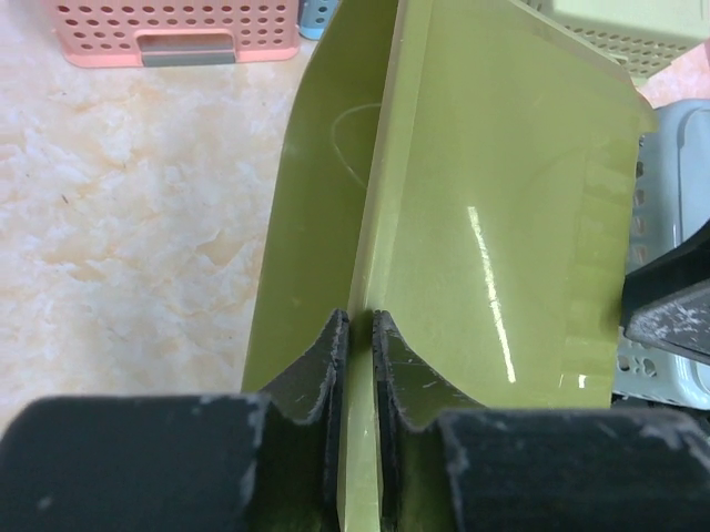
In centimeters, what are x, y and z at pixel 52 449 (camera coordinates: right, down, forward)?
(-2.3, 1.4, 3.2)

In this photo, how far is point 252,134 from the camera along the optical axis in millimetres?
408

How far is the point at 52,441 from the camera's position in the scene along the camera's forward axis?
0.108 ft

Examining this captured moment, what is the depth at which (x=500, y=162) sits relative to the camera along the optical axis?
0.630 ft

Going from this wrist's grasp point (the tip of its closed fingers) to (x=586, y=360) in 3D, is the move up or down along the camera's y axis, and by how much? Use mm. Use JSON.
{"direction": "down", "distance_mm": 28}

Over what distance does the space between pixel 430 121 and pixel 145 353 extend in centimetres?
32.7

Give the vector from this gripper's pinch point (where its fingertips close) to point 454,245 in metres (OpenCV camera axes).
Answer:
(0.038, -0.028, 0.033)

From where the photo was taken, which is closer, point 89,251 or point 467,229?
point 467,229

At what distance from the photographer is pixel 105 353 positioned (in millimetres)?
372

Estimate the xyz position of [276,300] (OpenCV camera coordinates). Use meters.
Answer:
(-0.050, 0.020, 0.260)

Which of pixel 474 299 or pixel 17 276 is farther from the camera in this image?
pixel 17 276

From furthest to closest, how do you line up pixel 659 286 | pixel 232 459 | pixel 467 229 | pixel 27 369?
1. pixel 27 369
2. pixel 659 286
3. pixel 467 229
4. pixel 232 459

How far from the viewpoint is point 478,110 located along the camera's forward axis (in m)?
0.186

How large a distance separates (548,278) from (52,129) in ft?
1.341

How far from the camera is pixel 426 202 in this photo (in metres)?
0.177

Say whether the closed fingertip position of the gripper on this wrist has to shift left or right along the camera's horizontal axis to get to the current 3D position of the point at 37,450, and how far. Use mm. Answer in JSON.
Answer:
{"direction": "left", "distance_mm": 25}

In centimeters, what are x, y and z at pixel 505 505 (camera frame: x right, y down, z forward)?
(1.0, 1.7, 3.0)

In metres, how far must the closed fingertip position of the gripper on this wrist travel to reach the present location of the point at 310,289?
0.109

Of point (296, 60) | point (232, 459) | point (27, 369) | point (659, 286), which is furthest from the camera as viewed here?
point (296, 60)

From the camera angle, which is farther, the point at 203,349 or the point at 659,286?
the point at 203,349

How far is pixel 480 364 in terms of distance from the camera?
189 millimetres

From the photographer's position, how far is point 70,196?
0.369 m

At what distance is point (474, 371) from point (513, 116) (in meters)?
0.115

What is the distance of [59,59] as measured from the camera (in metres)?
0.371

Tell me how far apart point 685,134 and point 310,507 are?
1.230 ft

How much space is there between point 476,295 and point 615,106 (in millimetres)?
131

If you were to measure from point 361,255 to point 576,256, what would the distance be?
12.2 cm
